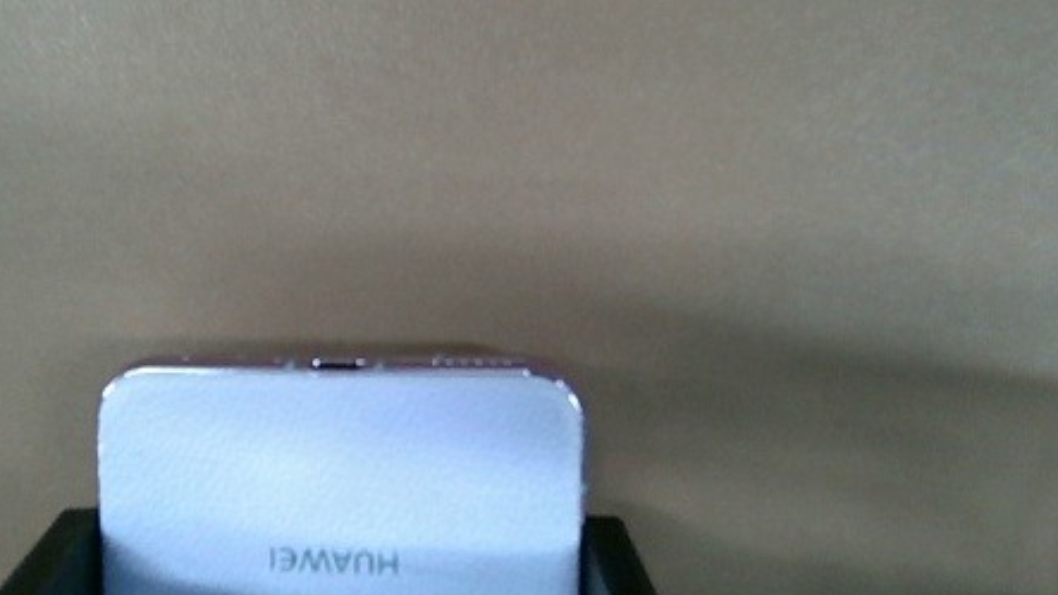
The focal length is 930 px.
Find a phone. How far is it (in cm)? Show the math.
Location: (345, 534)
Opposite edges: (103, 568), (579, 568)
Span in pixels = 579 - 103 = 476 px
Physical span ≈ 7.2 cm
Depth = focal length · physical span / span in pixels = 930 · 7.2 / 476 = 14.1 cm
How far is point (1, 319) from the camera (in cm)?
16.2
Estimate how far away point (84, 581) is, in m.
0.140
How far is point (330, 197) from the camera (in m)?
0.159
